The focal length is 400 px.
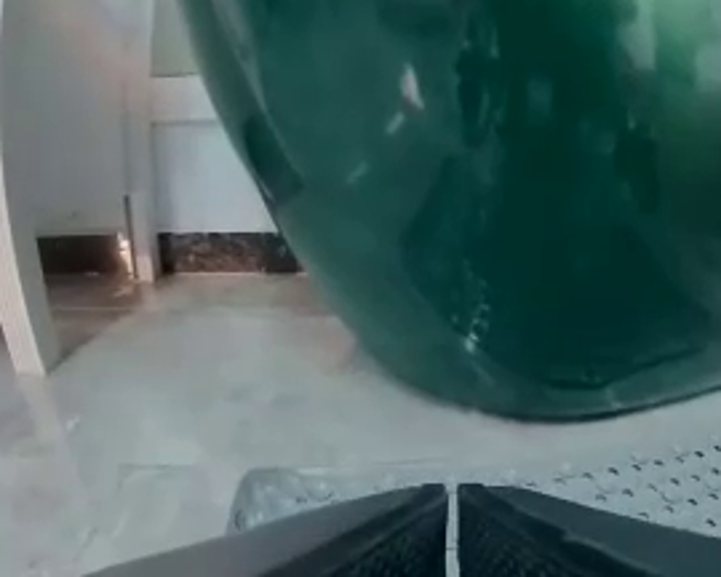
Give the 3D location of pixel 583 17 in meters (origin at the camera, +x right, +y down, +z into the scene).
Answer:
(0.134, -0.175, 0.200)

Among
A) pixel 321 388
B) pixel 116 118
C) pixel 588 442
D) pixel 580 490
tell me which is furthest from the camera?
pixel 116 118

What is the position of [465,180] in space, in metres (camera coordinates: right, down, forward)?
(0.074, -0.079, 0.276)

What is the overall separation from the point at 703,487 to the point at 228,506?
1.370 feet

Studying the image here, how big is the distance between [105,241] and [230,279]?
32.7cm

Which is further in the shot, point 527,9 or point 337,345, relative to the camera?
point 337,345

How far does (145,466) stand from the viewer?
35.7cm

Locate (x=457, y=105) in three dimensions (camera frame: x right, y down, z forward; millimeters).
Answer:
(61, -122, 246)

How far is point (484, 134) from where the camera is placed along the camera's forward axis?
253 millimetres

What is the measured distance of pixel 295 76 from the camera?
10.75 inches

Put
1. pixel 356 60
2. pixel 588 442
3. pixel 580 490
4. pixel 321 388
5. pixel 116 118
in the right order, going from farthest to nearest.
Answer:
1. pixel 116 118
2. pixel 321 388
3. pixel 588 442
4. pixel 580 490
5. pixel 356 60

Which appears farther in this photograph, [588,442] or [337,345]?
[337,345]

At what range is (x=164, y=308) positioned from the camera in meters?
0.738

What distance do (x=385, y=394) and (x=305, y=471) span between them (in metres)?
0.147

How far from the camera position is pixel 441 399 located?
1.477 feet

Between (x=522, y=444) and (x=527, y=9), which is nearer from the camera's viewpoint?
(x=527, y=9)

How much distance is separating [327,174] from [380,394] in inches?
10.58

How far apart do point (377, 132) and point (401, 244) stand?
3.67 inches

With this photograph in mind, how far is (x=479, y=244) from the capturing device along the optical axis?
12.00 inches

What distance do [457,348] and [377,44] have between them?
0.275 meters

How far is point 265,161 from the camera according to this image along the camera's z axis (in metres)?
0.350

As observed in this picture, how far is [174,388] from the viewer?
0.488 m

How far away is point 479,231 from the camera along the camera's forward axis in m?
0.298
